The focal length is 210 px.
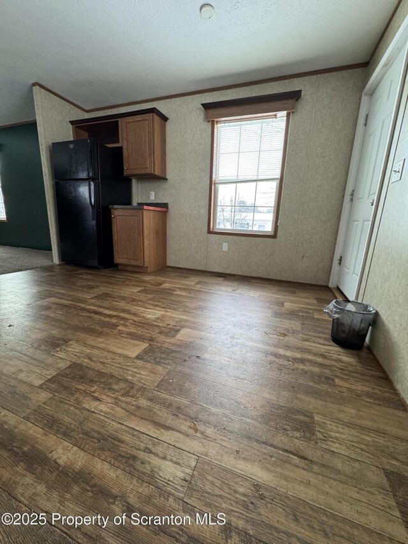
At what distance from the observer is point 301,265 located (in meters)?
2.81

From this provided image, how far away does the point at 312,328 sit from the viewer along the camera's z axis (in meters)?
1.65

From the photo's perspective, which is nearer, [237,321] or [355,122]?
[237,321]

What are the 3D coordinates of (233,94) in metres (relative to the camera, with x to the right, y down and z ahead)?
(0.38, -2.30, 2.77)

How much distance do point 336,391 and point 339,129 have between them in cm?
275

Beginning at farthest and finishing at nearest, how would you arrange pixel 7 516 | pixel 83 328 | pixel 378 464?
pixel 83 328 → pixel 378 464 → pixel 7 516

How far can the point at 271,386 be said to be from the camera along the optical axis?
1.06 m

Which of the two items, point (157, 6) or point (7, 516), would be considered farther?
point (157, 6)

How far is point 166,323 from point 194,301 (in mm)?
517

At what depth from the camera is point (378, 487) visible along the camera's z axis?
659 millimetres

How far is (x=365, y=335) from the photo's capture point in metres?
1.39

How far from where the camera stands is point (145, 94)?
3057 millimetres

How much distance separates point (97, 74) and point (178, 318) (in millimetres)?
3200

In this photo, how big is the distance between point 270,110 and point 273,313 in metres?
2.38

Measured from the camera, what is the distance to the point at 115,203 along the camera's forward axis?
3.28 m

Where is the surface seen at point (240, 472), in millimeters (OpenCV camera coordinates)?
(118, 646, 687)

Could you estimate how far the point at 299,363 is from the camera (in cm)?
124

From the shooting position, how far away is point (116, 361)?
1209mm

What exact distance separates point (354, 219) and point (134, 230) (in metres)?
2.68

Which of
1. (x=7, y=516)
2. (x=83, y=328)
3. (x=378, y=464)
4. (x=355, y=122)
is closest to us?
(x=7, y=516)

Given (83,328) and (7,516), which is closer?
(7,516)

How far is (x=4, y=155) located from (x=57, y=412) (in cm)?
625

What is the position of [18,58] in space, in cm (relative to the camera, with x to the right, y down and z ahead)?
(-214, -246, 246)
